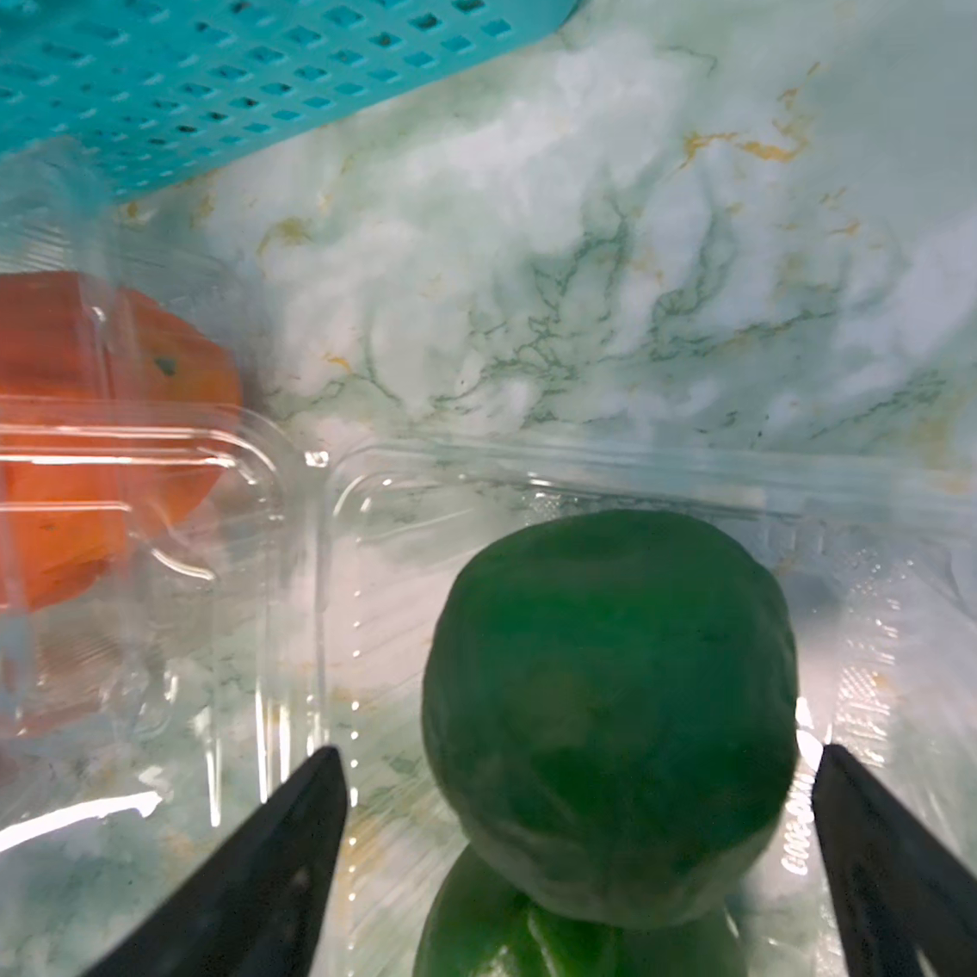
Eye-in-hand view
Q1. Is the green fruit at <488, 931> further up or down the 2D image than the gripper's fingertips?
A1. down

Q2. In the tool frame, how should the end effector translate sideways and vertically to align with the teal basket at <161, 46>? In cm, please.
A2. left by 8.6 centimeters, then up by 10.5 centimeters

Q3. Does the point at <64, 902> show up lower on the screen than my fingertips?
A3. yes

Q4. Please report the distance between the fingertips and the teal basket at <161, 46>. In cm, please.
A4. 15.8 centimeters

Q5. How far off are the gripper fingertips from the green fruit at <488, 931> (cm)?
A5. 4.2 centimeters

